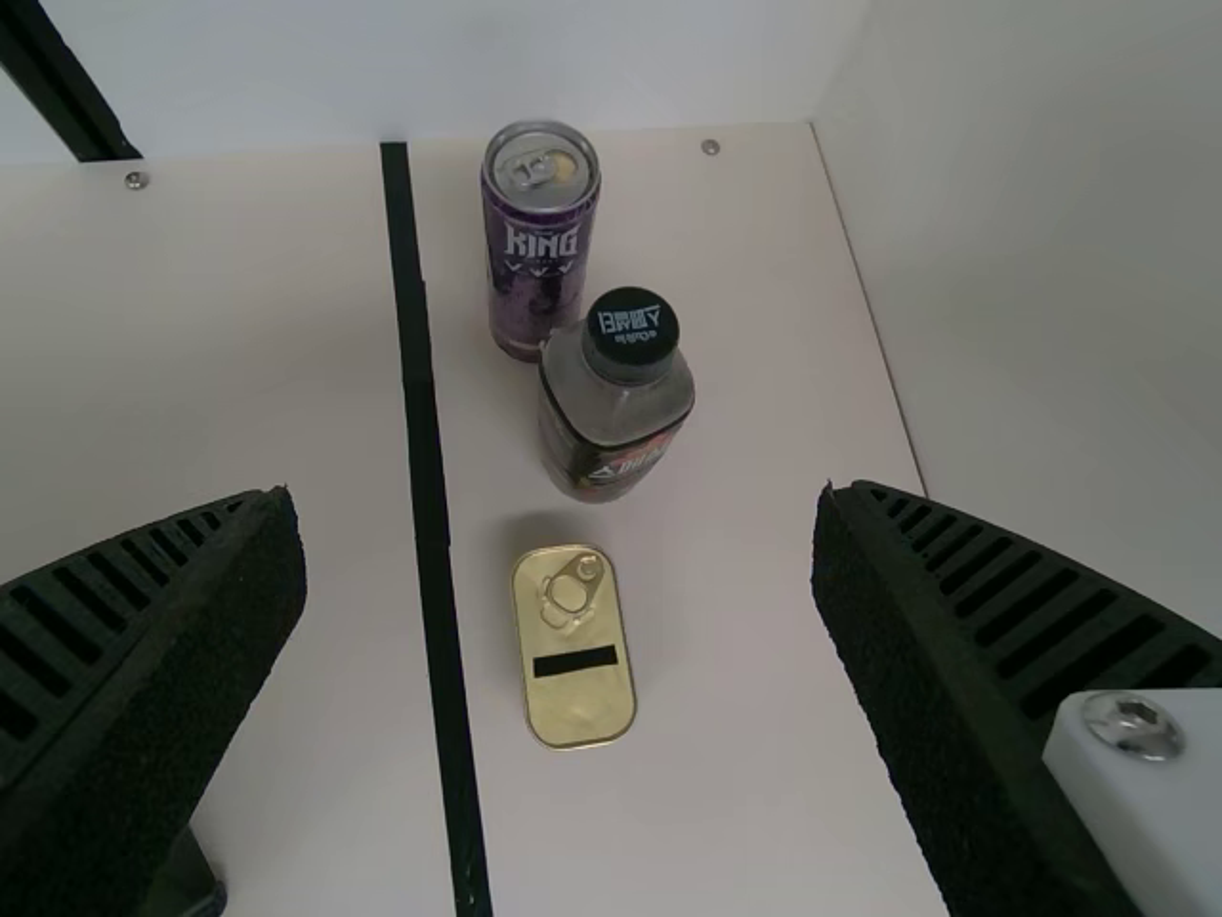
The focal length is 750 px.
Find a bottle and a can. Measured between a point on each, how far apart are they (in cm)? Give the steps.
Bottle: pixel (617, 390), depth ≈ 32.7 cm
Can: pixel (541, 176), depth ≈ 34.9 cm
Gap across the image ≈ 10.8 cm
Depth gap = 34.9 - 32.7 = 2.2 cm
Distance = sqrt(gap across the image^2 + depth gap^2) = sqrt(10.8^2 + 2.2^2) = 11.0 cm
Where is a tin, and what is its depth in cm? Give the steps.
Pixel: (579, 688)
Edge pixels: (562, 547), (585, 745)
Apparent span = sqrt((585 - 562)^2 + (745 - 547)^2) = 199 px
Real span ≈ 9.9 cm
Depth = focal length * real span / apparent span = 750 * 9.9 / 199 = 37.3 cm
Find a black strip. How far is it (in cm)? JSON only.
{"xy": [461, 793], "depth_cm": 39.5}
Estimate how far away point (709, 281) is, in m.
0.52
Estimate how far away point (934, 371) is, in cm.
46.7
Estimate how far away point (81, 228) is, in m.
0.48
